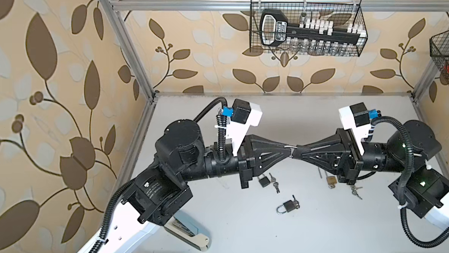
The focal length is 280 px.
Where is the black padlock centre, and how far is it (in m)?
(291, 205), 0.906 m
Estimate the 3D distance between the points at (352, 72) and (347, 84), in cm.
7.0
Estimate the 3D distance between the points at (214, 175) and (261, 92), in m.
0.821
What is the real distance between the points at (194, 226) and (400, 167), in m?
0.607
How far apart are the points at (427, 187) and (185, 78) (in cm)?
99.8
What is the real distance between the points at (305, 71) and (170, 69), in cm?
56.7
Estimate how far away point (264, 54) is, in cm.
112.1
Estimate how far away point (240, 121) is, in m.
0.462
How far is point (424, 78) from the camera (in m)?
1.178
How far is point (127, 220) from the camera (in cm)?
42.7
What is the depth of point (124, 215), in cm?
43.0
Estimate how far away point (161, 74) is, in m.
1.199
